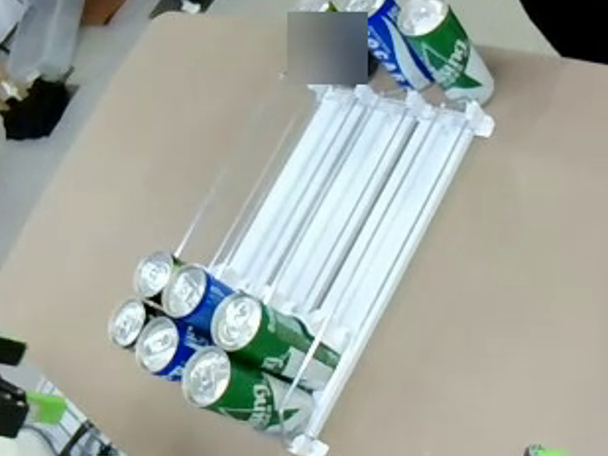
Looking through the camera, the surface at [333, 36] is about 0.778 meters away.
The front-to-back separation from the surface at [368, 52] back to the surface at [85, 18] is 2.415 meters.
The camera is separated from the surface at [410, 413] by 0.621 meters.
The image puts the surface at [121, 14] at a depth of 3.079 meters.
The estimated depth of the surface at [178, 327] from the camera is 0.640 meters.
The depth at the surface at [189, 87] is 1.039 meters.
